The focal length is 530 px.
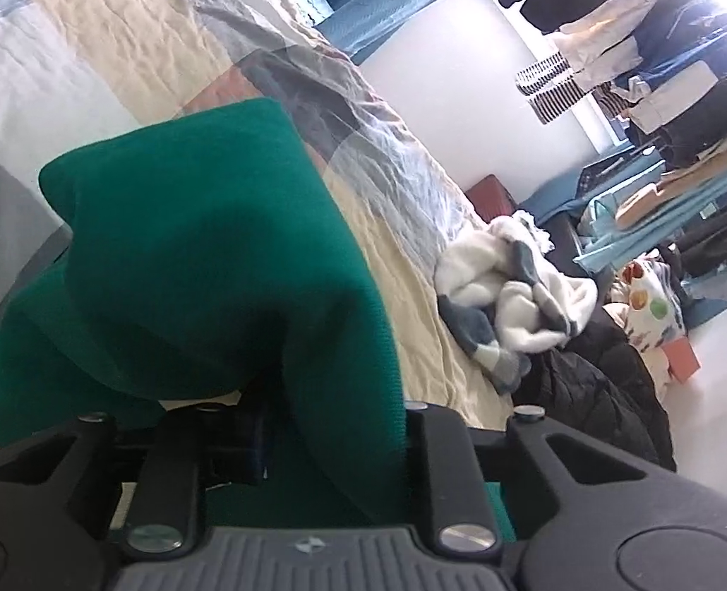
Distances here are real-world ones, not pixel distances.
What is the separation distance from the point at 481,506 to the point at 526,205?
2.797 m

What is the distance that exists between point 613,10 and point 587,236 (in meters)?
1.091

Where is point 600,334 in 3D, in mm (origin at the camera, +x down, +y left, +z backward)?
(90, -517, -1069)

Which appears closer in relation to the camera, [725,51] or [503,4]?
[725,51]

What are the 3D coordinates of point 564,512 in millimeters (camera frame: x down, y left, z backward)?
(31, -29, -66)

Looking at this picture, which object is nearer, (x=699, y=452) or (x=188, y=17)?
(x=188, y=17)

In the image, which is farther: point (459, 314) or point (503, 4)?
point (503, 4)

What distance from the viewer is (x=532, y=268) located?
2.855 feet

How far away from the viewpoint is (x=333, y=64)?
88.9 cm

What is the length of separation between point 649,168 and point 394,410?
1.951 m

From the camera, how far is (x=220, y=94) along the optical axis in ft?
1.975

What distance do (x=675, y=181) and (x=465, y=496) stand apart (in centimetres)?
188.9

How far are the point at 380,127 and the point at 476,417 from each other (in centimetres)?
55.4

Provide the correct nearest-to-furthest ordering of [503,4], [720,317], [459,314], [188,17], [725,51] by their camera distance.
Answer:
[188,17] < [459,314] < [725,51] < [503,4] < [720,317]

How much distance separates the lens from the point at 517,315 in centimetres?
78.2

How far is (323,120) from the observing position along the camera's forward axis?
769 mm

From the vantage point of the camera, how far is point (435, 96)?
2.417 metres

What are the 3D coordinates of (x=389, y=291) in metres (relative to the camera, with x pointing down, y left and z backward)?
(-0.005, -0.033, -0.651)

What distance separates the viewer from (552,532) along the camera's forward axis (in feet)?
0.205

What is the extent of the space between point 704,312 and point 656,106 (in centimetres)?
150.3

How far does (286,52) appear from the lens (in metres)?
0.782

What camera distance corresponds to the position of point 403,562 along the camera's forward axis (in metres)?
0.058

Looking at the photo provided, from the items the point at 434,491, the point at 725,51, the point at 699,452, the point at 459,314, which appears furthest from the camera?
the point at 699,452
